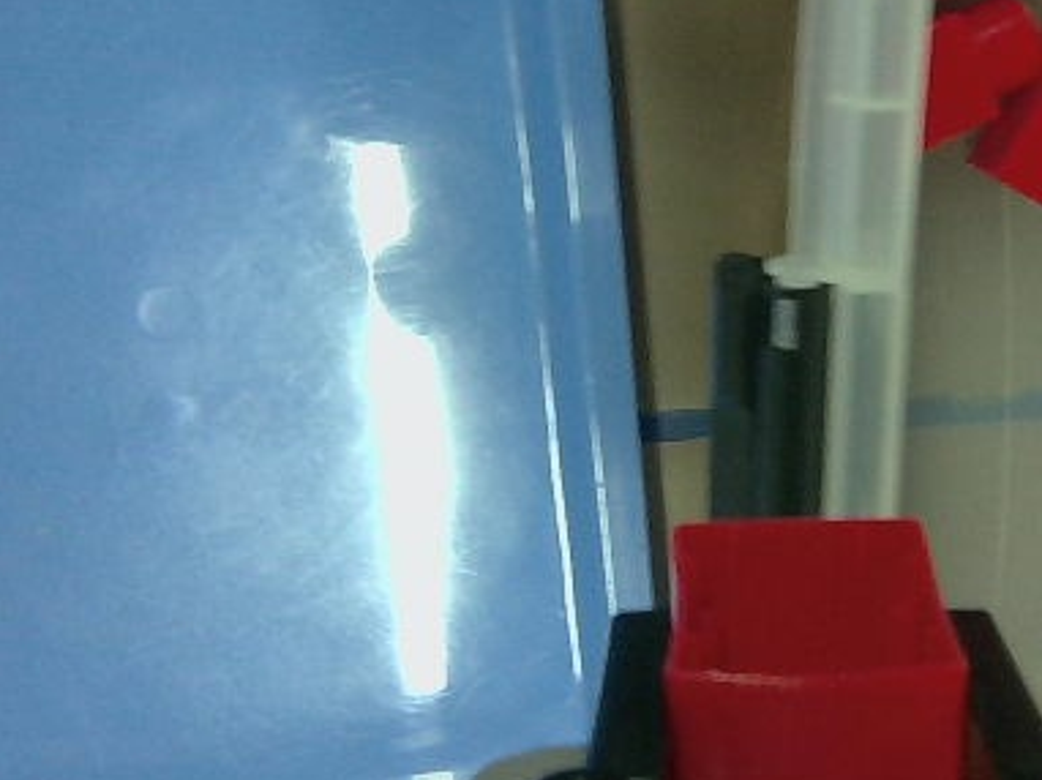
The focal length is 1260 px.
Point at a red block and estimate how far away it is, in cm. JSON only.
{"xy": [814, 666], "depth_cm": 12.9}
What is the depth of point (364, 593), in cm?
39.0
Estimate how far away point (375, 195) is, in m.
0.367
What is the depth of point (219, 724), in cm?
39.3
